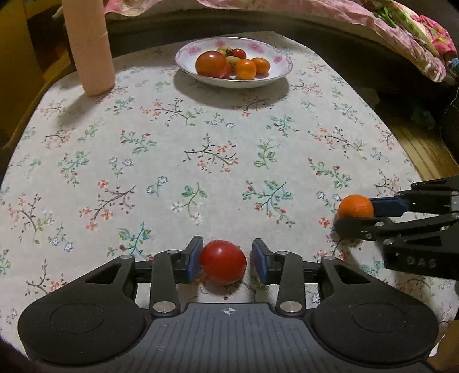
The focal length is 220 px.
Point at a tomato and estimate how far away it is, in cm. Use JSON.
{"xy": [223, 262], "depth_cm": 12.9}
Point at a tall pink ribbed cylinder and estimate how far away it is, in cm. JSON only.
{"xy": [97, 78], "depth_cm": 23.8}
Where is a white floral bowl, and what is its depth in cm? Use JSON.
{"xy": [281, 64], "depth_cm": 29.2}
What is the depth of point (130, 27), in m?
0.282
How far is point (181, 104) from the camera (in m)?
0.253
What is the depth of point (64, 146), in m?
0.204
